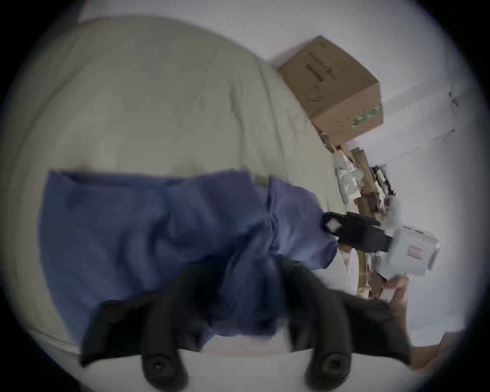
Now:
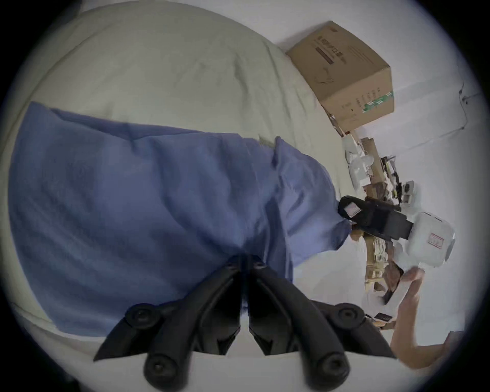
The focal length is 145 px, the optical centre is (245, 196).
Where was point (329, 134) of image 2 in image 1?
[320, 154]
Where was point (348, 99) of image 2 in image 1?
[338, 115]
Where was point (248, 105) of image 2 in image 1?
[243, 141]
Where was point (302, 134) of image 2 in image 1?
[292, 162]
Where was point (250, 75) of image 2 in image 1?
[245, 105]
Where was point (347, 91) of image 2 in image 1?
[338, 108]
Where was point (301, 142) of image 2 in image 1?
[291, 170]
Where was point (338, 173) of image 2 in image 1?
[328, 193]
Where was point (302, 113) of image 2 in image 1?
[293, 139]
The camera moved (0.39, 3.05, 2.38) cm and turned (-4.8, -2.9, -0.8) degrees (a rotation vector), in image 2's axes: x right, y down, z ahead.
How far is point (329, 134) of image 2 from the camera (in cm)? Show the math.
Match in image 1: (320, 154)
Lens distortion: too large to triangulate
Estimated depth ≈ 47.4 cm
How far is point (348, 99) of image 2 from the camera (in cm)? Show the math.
Match in image 1: (338, 115)
Lens distortion: too large to triangulate
Estimated depth ≈ 55.7 cm
